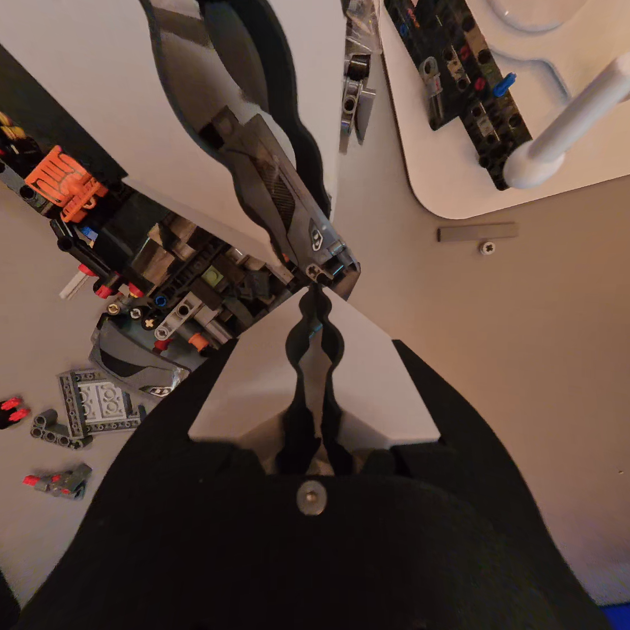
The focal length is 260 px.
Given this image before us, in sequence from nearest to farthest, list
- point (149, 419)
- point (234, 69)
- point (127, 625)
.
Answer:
point (127, 625), point (149, 419), point (234, 69)

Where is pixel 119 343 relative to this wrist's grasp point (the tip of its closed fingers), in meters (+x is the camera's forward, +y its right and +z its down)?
(-0.022, -0.097, 0.029)

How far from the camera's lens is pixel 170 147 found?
66mm

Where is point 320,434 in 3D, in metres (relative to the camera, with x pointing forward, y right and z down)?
(0.174, 0.004, 0.079)

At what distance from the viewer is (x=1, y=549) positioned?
0.576ft

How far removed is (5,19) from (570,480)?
31.6cm

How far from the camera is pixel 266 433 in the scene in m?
0.066

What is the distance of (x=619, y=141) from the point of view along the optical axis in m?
0.155

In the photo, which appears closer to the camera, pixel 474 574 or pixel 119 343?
pixel 474 574

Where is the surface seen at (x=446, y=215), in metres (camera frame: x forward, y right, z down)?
(0.157, 0.078, -0.059)

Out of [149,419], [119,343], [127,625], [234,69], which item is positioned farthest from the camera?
[119,343]

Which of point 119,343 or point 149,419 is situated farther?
point 119,343

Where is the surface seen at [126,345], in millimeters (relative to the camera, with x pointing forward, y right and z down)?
(130, -93, 15)

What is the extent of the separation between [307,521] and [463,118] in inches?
7.75

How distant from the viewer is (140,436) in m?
0.063

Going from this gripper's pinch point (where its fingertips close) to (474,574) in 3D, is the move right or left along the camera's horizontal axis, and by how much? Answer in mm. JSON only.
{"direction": "right", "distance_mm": 24}

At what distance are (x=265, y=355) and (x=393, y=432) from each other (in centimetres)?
4.5

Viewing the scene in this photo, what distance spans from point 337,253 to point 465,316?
0.333 feet

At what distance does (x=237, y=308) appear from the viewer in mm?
136

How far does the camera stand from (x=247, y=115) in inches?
5.85

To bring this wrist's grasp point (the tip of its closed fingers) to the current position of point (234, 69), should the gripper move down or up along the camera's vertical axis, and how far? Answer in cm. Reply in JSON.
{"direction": "up", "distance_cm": 7.9}

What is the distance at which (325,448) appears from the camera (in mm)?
175

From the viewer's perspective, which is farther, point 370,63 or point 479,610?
point 370,63

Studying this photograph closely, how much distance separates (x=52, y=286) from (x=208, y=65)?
0.508 ft

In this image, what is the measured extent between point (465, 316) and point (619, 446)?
0.481 feet

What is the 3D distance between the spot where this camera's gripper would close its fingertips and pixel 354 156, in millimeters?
81

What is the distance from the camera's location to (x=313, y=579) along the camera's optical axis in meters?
0.040
